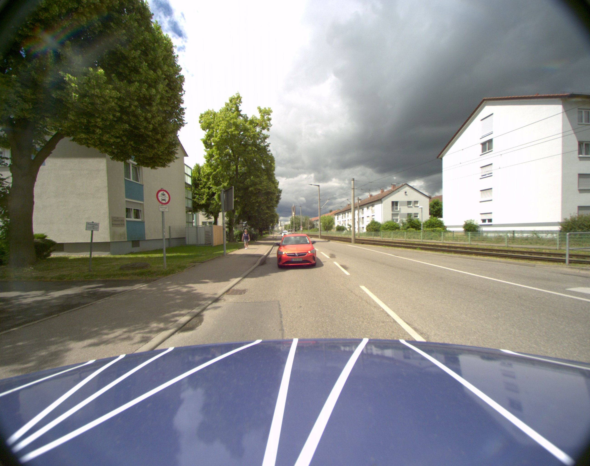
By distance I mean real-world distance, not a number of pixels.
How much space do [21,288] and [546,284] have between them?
15320 millimetres

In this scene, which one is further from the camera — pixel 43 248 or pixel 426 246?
pixel 426 246

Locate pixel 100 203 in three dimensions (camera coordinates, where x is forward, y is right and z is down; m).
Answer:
(11.77, -11.13, -1.80)

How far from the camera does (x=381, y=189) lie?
5665 cm

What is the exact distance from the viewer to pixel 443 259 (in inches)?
408

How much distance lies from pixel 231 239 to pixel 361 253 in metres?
16.0

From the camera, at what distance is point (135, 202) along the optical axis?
1413 centimetres

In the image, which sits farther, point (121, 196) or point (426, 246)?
point (426, 246)

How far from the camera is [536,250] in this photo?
1399cm

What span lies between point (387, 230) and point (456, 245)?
15303mm

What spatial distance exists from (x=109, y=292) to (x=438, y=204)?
7305 centimetres

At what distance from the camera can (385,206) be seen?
152ft

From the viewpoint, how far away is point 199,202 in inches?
1183

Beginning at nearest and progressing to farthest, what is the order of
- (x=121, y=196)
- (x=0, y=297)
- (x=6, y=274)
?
(x=0, y=297)
(x=6, y=274)
(x=121, y=196)

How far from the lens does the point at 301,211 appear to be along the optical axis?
222ft

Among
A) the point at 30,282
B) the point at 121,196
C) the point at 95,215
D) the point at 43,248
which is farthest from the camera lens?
the point at 121,196

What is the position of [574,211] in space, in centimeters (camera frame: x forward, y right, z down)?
(1740, 2341, -196)

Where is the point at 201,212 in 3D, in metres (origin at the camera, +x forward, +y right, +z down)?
(42.44, -19.36, -4.75)

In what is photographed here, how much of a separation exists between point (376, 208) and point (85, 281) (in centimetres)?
5103

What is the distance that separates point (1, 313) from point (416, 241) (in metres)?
28.3

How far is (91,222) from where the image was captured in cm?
1180

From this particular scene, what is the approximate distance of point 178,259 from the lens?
1156 centimetres

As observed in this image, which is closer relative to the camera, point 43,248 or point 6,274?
point 6,274
